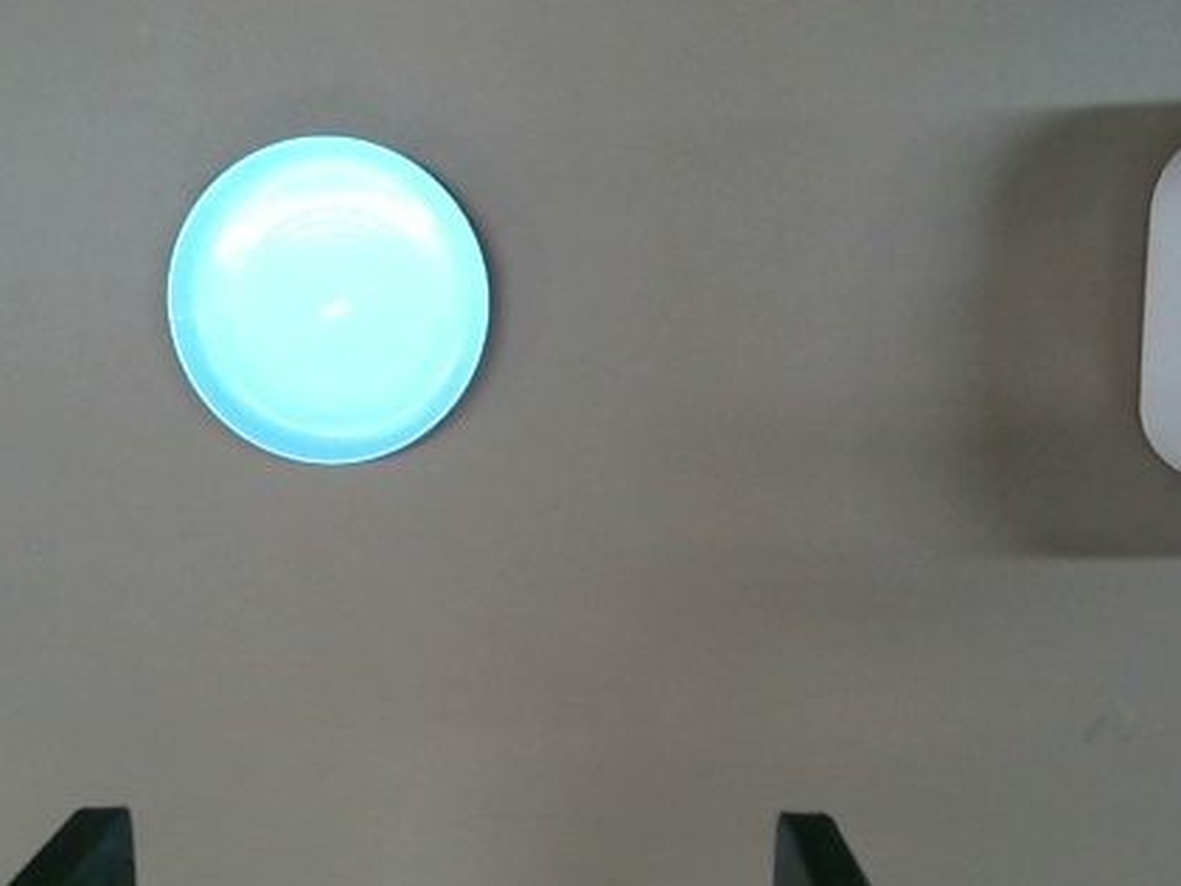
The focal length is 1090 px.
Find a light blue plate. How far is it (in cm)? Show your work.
Pixel: (329, 281)
Opposite edges: (329, 138), (329, 464)
Apparent size = 464 - 138 = 326 px
Real size: about 18.5 cm
Depth = focal length * real size / apparent size = 1090 * 18.5 / 326 = 61.9 cm
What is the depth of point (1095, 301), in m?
0.62
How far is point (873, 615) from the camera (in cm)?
65.2
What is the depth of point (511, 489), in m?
0.65
